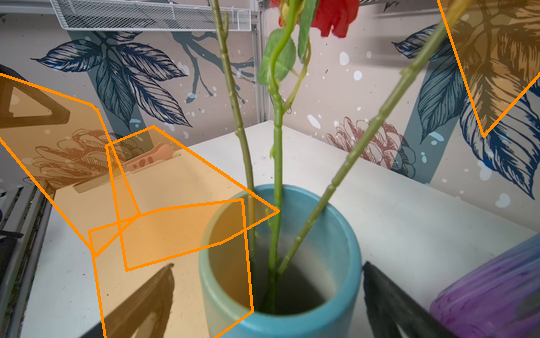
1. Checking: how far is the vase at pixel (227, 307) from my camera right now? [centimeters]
6.3cm
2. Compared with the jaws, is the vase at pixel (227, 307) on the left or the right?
left
